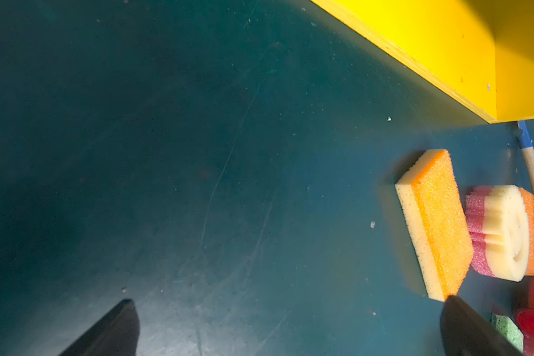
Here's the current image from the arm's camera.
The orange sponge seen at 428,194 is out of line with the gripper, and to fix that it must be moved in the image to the left.
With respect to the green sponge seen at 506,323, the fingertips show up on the left side of the frame.
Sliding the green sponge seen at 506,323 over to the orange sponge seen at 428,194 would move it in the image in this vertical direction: up.
